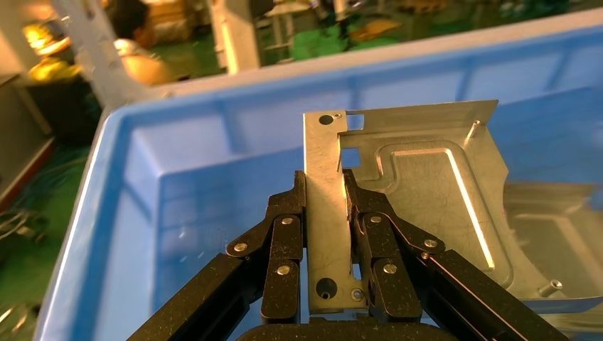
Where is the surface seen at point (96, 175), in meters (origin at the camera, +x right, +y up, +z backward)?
(-0.140, -0.001, -0.208)

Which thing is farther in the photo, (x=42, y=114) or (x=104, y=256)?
(x=42, y=114)

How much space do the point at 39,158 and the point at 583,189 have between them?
273.1cm

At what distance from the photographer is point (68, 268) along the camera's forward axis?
16.2cm

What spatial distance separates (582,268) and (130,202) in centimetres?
34.0

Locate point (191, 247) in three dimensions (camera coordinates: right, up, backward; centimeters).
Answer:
(-9.1, -6.1, -25.5)

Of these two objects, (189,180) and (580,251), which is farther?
(189,180)

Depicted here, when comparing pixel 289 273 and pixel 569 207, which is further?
pixel 569 207

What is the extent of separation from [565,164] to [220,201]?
1.098 ft

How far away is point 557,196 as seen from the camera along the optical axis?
256mm

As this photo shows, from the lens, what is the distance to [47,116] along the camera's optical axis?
215.8cm

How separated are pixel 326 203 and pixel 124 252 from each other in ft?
0.495

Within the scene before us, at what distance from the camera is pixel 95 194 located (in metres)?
0.197

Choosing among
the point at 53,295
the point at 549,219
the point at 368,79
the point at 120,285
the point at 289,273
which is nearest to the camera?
the point at 289,273

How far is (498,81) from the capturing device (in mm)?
343

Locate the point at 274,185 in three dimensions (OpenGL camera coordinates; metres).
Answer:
(-0.027, -0.011, -0.299)

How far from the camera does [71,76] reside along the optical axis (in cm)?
208.9

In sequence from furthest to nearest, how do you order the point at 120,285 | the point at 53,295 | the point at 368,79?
the point at 368,79
the point at 120,285
the point at 53,295

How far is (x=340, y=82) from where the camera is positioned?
299 mm

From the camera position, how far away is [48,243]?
162.7 centimetres

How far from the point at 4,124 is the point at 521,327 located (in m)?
2.658

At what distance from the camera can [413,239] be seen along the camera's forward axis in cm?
10.8

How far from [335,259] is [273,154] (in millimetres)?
212
